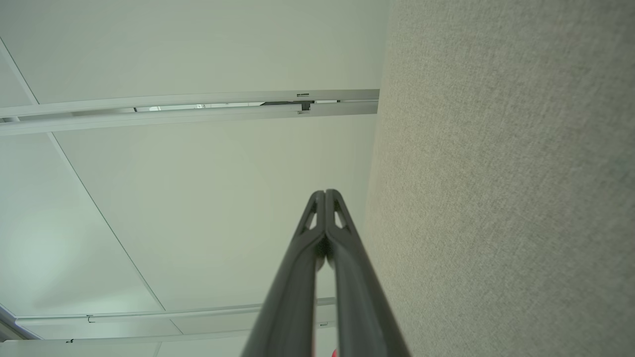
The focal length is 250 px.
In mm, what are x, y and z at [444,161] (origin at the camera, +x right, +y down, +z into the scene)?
(114, -14, 219)

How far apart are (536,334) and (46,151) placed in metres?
1.200

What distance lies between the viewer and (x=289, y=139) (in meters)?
0.779

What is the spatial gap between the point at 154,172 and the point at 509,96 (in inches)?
37.18

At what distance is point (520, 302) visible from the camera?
0.149m

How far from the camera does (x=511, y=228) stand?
0.153 meters

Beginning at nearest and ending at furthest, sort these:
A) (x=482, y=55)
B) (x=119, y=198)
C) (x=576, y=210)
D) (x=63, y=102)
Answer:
(x=576, y=210)
(x=482, y=55)
(x=63, y=102)
(x=119, y=198)

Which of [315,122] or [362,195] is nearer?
[315,122]

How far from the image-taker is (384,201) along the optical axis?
380mm

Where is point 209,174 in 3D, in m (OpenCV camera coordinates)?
(-0.367, -0.009, 0.831)

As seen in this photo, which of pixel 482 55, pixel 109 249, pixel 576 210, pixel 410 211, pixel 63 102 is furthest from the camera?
pixel 109 249

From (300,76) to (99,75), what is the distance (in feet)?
1.824

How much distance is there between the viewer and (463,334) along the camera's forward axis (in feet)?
0.663

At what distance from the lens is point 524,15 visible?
0.136 metres

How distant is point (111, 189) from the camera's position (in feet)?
2.758

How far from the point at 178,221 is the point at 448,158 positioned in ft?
3.241

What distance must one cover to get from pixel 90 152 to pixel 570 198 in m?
1.078

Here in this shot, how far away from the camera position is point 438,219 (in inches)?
9.06

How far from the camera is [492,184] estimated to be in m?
0.167

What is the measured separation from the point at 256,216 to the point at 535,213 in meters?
0.886

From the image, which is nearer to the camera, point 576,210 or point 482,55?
point 576,210

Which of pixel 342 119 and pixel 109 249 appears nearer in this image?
pixel 342 119

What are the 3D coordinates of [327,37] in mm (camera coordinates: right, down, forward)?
(27, -366, 638)
